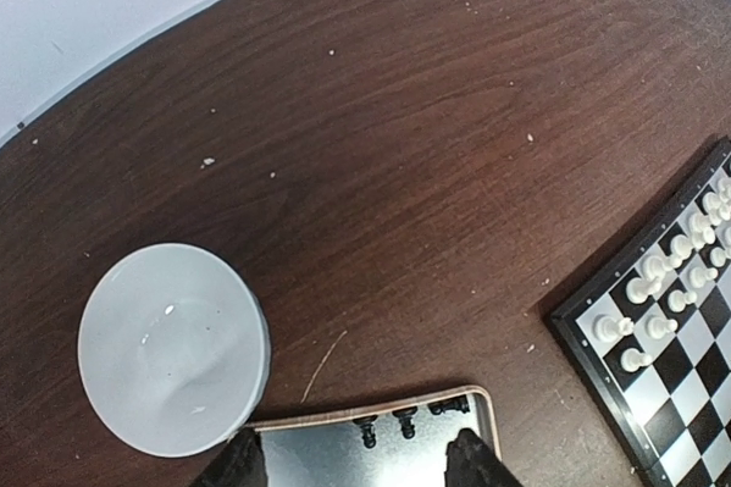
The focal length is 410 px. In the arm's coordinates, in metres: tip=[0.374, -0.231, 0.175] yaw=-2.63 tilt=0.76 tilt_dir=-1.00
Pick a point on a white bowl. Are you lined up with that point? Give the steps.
White bowl: pixel (173, 343)
Where the gripper would land if lowered straight down: (369, 404)
Error right in the picture ≈ -0.127 m
Error up in the picture ≈ 0.033 m
Picture right, in the arm's axes = (cos(yaw), sin(yaw)) = (cos(-2.63), sin(-2.63)) = (-0.872, -0.490)
Picture up, in the arm's axes = (-sin(yaw), cos(yaw)) = (0.490, -0.872)
Move = error right * picture right + error up * picture up = -0.127 * (-0.872, -0.490) + 0.033 * (0.490, -0.872) = (0.127, 0.033) m
Goal = tip + move = (0.374, -0.231) + (0.127, 0.033) = (0.501, -0.198) m
Length of the move = sqrt(0.127^2 + 0.033^2) = 0.131 m
Lined up (within 0.02 m)? 0.131 >= 0.02, so no
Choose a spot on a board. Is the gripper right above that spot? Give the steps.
Board: pixel (666, 410)
Where the gripper would land if lowered straight down: (369, 404)
Error right in the picture ≈ 0.214 m
Error up in the picture ≈ -0.025 m
Picture right, in the arm's axes = (cos(yaw), sin(yaw)) = (cos(-2.63), sin(-2.63)) = (-0.872, -0.490)
Picture up, in the arm's axes = (-sin(yaw), cos(yaw)) = (0.490, -0.872)
Move = error right * picture right + error up * picture up = 0.214 * (-0.872, -0.490) + (-0.025) * (0.490, -0.872) = (-0.199, -0.083) m
Goal = tip + move = (0.374, -0.231) + (-0.199, -0.083) = (0.175, -0.314) m
Length of the move = sqrt((-0.199)^2 + (-0.083)^2) = 0.216 m
Lined up (within 0.02 m)? 0.216 >= 0.02, so no
